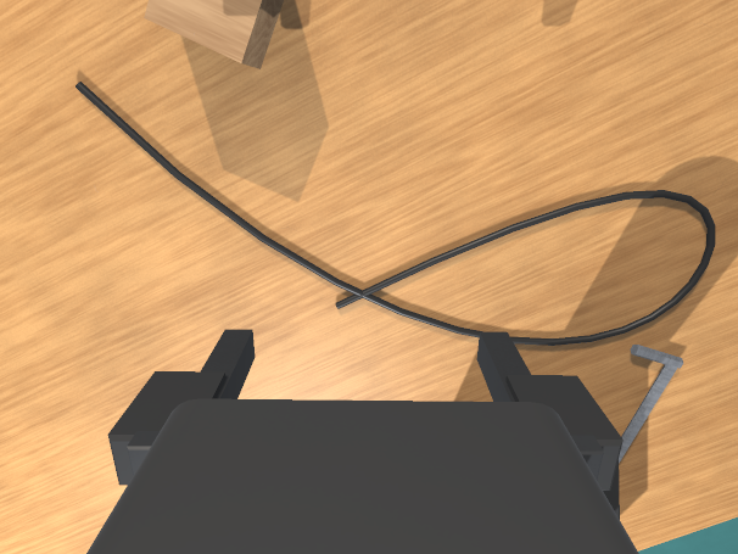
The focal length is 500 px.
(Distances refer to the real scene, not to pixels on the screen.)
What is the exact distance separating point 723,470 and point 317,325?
0.763 feet

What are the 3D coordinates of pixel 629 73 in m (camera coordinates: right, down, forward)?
(0.104, -0.081, 0.200)

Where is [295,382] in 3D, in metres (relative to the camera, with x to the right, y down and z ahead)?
(-0.037, 0.053, 0.245)

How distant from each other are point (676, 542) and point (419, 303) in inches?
62.68

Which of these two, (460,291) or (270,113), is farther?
(460,291)

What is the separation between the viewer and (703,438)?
260mm

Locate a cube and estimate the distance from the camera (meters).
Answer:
(221, 20), 0.162 meters

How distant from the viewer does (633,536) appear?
282 millimetres

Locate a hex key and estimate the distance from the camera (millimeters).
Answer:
(652, 392), 246 millimeters

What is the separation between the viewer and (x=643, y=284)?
23.0 cm

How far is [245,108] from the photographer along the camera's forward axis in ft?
0.664

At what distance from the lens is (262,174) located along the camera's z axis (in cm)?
21.1

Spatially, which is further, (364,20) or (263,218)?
(263,218)

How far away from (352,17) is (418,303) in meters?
0.123

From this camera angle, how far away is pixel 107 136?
205mm

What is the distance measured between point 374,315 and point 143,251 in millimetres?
109

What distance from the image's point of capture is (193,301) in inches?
9.06

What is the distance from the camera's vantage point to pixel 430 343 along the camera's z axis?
23.9 centimetres
